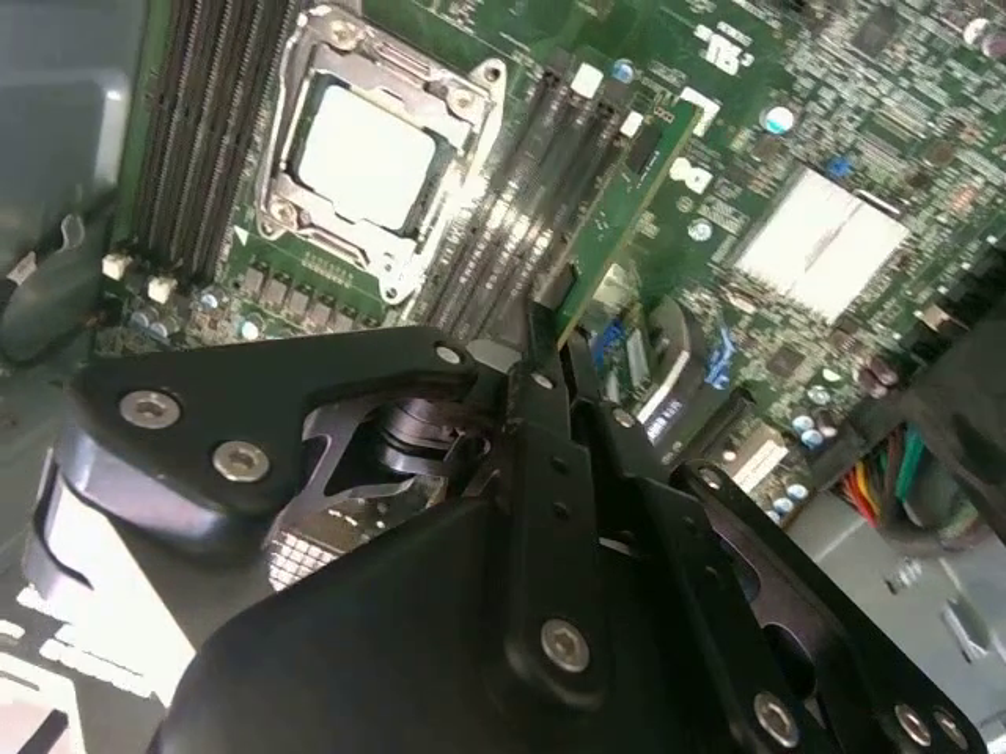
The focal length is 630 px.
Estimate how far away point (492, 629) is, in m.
0.068
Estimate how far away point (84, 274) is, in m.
0.263
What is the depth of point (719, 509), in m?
0.115
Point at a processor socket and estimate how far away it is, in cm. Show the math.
Position in the image: (382, 137)
Endpoints: (338, 255), (406, 46)
Span in the image = sqrt((406 - 338)^2 + (255 - 46)^2) = 220 px
Actual span: about 8.2 cm
Distance from the camera = focal length * actual span / span in the image = 630 * 8.2 / 220 = 23.5 cm
